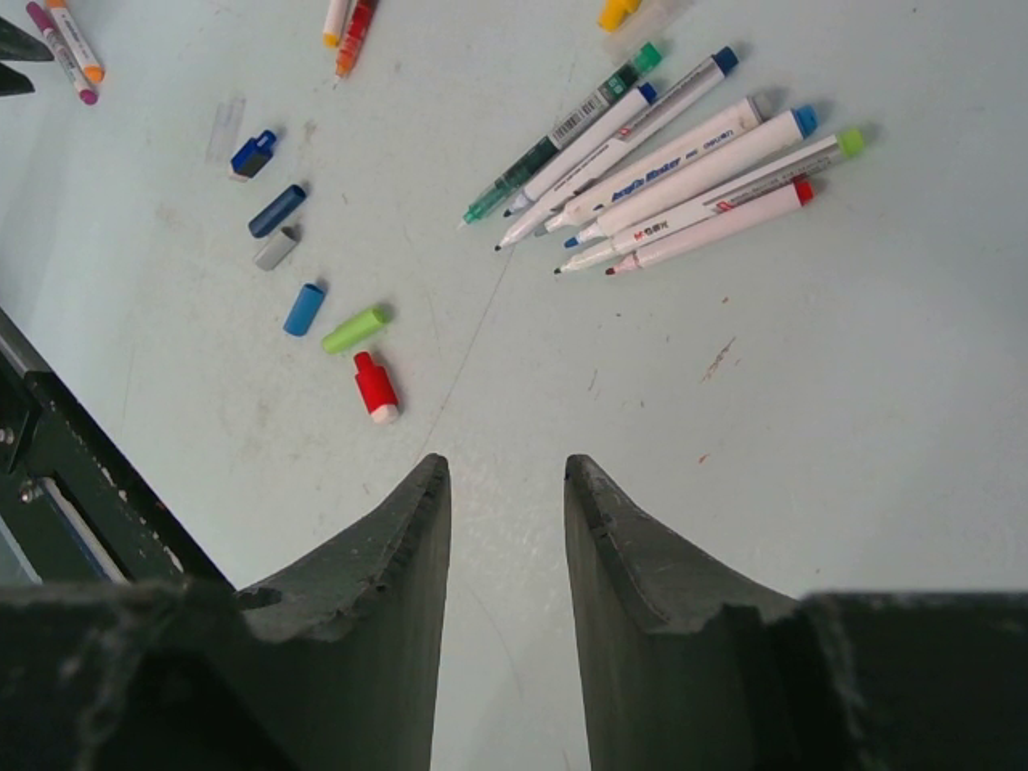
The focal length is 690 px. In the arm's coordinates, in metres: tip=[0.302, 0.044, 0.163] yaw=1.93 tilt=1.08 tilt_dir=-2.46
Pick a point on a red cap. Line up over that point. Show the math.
Red cap: pixel (373, 378)
Where the gripper would land: (707, 463)
Offset right in the image ≈ -0.169 m
Offset up in the image ≈ 0.047 m
Image right, in the arm's axes = (cos(yaw), sin(yaw)) = (cos(1.93), sin(1.93)) = (-0.352, 0.936)
Image up, in the arm's axes = (-sin(yaw), cos(yaw)) = (-0.936, -0.352)
Move = offset right × image right + offset up × image up = -0.169 × (-0.352, 0.936) + 0.047 × (-0.936, -0.352) = (0.015, -0.175) m
New position = tip + move = (0.302, 0.044) + (0.015, -0.175) = (0.317, -0.131) m
Distance to move = √(0.015² + (-0.175)²) = 0.176 m
Lined up before the move (within 0.02 m)? 0.176 ≥ 0.02, so no
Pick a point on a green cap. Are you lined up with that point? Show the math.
Green cap: pixel (850, 140)
Where the gripper would land: (707, 463)
Offset right in the image ≈ 0.061 m
Offset up in the image ≈ 0.118 m
Image right, in the arm's axes = (cos(yaw), sin(yaw)) = (cos(1.93), sin(1.93)) = (-0.352, 0.936)
Image up, in the arm's axes = (-sin(yaw), cos(yaw)) = (-0.936, -0.352)
Move = offset right × image right + offset up × image up = 0.061 × (-0.352, 0.936) + 0.118 × (-0.936, -0.352) = (-0.132, 0.016) m
New position = tip + move = (0.302, 0.044) + (-0.132, 0.016) = (0.170, 0.060) m
Distance to move = √((-0.132)² + 0.016²) = 0.133 m
Lined up (within 0.02 m)? 0.133 ≥ 0.02, so no
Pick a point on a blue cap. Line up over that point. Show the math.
Blue cap: pixel (310, 296)
Where the gripper would land: (707, 463)
Offset right in the image ≈ -0.219 m
Offset up in the image ≈ 0.097 m
Image right, in the arm's axes = (cos(yaw), sin(yaw)) = (cos(1.93), sin(1.93)) = (-0.352, 0.936)
Image up, in the arm's axes = (-sin(yaw), cos(yaw)) = (-0.936, -0.352)
Move = offset right × image right + offset up × image up = -0.219 × (-0.352, 0.936) + 0.097 × (-0.936, -0.352) = (-0.014, -0.239) m
New position = tip + move = (0.302, 0.044) + (-0.014, -0.239) = (0.288, -0.195) m
Distance to move = √((-0.014)² + (-0.239)²) = 0.239 m
Lined up before the move (within 0.02 m)? 0.239 ≥ 0.02, so no
